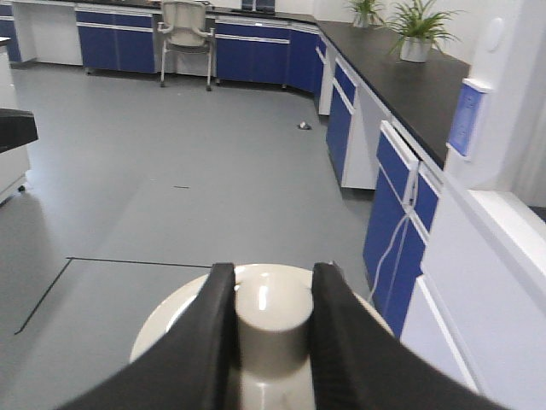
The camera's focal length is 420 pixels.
pixel column 200, row 168 depth from viewpoint: 2.70 meters
estimated depth of pixel column 391, row 264: 1.44 meters
pixel column 182, row 254 depth from viewpoint: 1.88 meters
camera depth of pixel column 307, row 156: 3.04 meters
depth of pixel column 14, row 223: 1.99 meters
